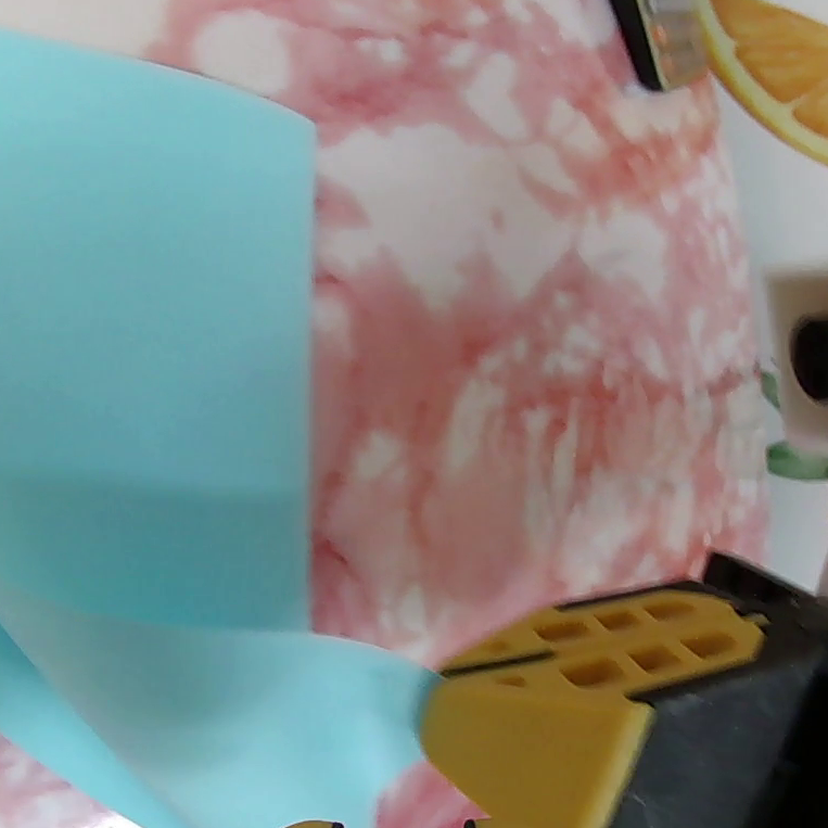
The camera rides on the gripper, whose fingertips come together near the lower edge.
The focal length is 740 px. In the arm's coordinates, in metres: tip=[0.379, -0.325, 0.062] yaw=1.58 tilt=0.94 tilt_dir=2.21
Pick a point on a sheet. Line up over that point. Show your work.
Sheet: at (85, 360)
Going straight down, the gripper lands at: (139, 732)
Error right in the image ≈ -0.010 m
Error up in the image ≈ 0.069 m
Image right, in the arm's axes = (cos(yaw), sin(yaw)) = (cos(1.58), sin(1.58)) = (-0.009, 1.000)
Image up, in the arm's axes = (-sin(yaw), cos(yaw)) = (-1.000, -0.009)
Move = error right × image right + error up × image up = -0.010 × (-0.009, 1.000) + 0.069 × (-1.000, -0.009) = (-0.069, -0.011) m
New position = tip + move = (0.379, -0.325) + (-0.069, -0.011) = (0.310, -0.336) m
Distance to move = √((-0.069)² + (-0.011)²) = 0.070 m
Already lined up (within 0.02 m)? 0.070 ≥ 0.02, so no
